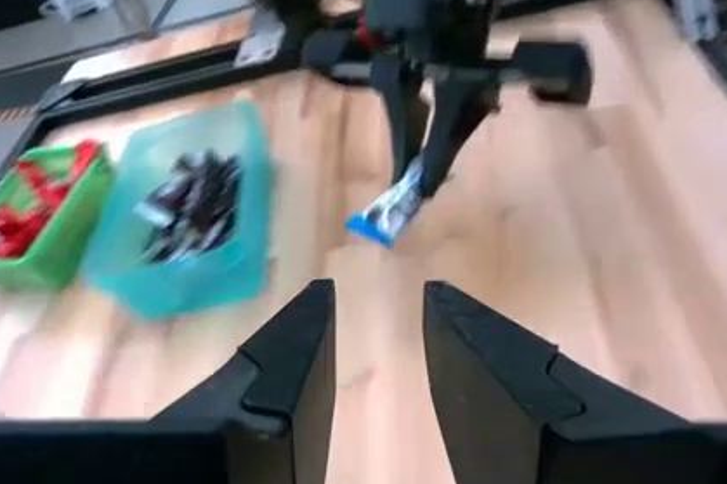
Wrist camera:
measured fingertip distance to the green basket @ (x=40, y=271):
45.0 cm
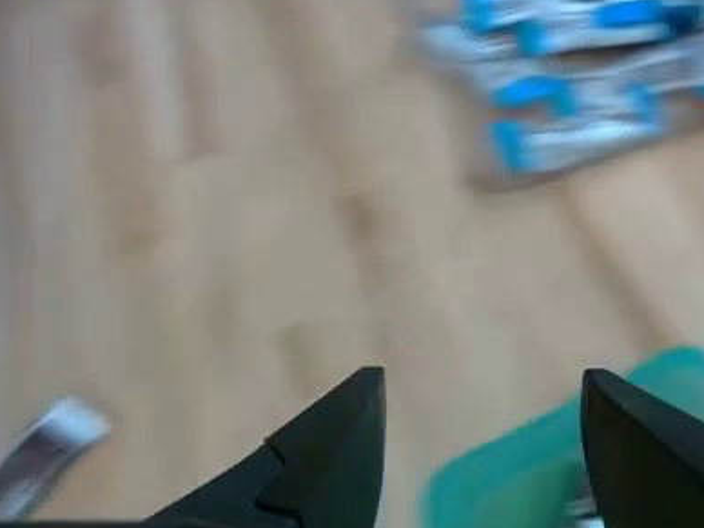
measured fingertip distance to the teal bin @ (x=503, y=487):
16.8 cm
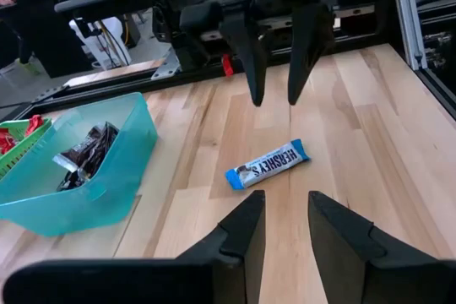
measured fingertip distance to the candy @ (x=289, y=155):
18.9 cm
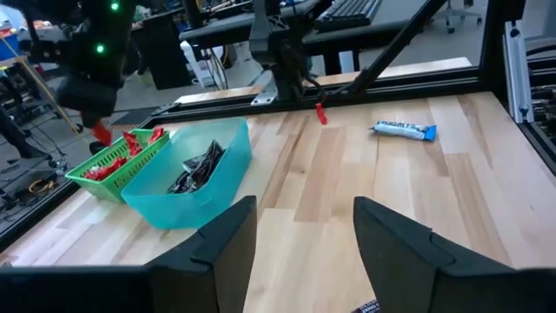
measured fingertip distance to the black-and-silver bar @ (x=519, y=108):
43.0 cm
